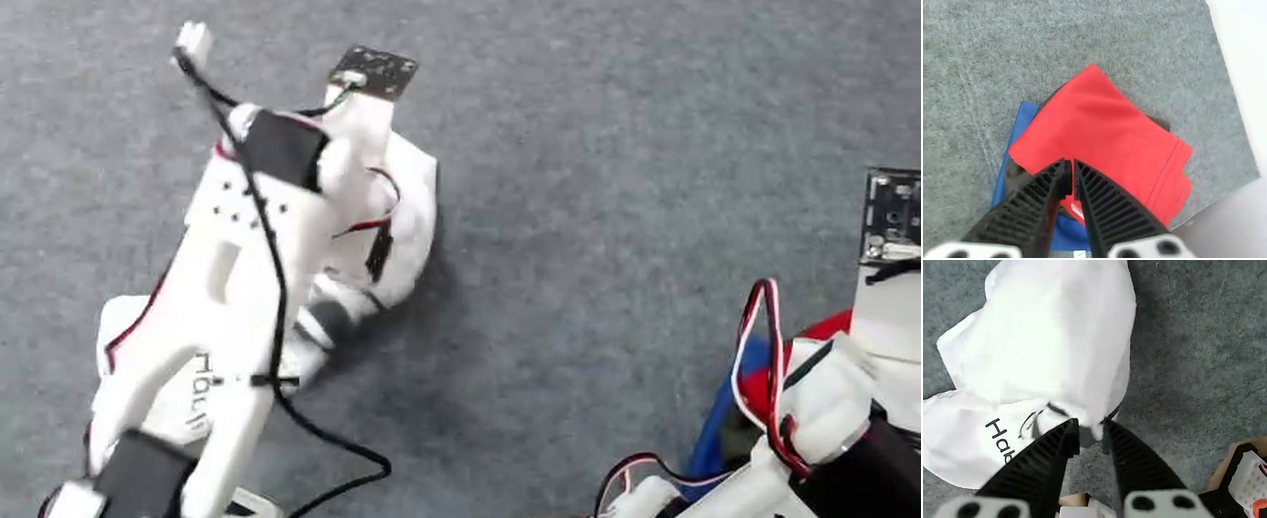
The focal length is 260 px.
- how much farther is point column 1164, row 7 compared to the folded red shirt @ column 1105, row 137
Options: 9.2 cm | 13.0 cm
- 13.0 cm
- Out of point column 1179, row 207 and point column 1099, row 230, which is closer in?
Options: point column 1099, row 230 | point column 1179, row 207
- point column 1099, row 230
- Is point column 939, row 168 less than 50 cm away from where the picture was taken?
Options: Yes | No
- Yes
- Give me the range from the camera to point column 1138, row 74.
Options: 36.7 cm | 23.8 cm
- 36.7 cm
